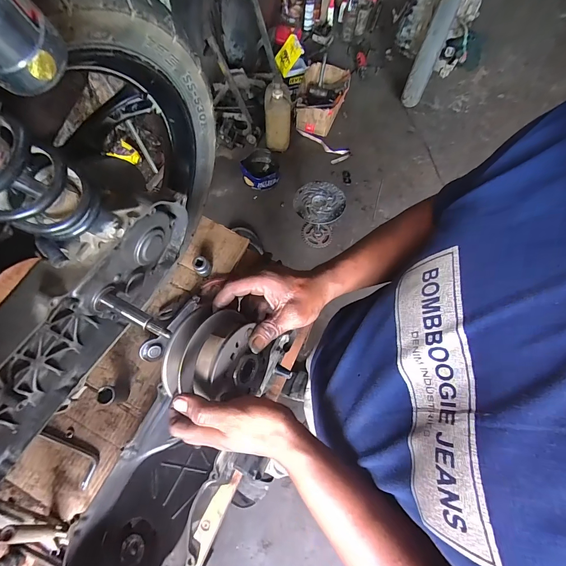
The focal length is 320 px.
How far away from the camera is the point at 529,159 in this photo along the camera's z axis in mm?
225

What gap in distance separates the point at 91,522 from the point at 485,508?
0.49 m

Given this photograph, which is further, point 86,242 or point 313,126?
point 313,126

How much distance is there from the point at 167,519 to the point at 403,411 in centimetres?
37.9

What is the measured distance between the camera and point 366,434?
0.32m

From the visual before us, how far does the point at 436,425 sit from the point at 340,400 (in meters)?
0.13

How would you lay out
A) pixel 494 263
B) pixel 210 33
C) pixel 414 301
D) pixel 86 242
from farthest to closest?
pixel 210 33, pixel 86 242, pixel 414 301, pixel 494 263

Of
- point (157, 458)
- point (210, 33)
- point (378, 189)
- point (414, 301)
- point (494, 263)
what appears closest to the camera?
point (494, 263)

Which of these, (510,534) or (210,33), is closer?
(510,534)

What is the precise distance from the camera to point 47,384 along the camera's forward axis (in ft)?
1.21

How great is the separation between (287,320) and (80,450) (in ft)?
1.48

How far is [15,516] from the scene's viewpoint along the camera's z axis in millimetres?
421

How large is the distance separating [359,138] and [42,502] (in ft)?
6.14

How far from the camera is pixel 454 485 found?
20.6cm

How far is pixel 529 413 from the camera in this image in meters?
0.18

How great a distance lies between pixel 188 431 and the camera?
0.32 metres

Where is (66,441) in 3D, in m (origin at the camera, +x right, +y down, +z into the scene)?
(-0.363, 0.266, 0.531)

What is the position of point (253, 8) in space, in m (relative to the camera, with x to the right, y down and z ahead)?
(-0.142, -1.302, 1.500)

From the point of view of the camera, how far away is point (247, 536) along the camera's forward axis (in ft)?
3.48

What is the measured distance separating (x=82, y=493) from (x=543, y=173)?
70.9cm

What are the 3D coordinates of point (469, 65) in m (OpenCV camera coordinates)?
(1.100, -1.279, 1.864)

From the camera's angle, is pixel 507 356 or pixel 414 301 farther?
pixel 414 301

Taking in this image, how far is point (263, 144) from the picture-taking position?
170.0 centimetres
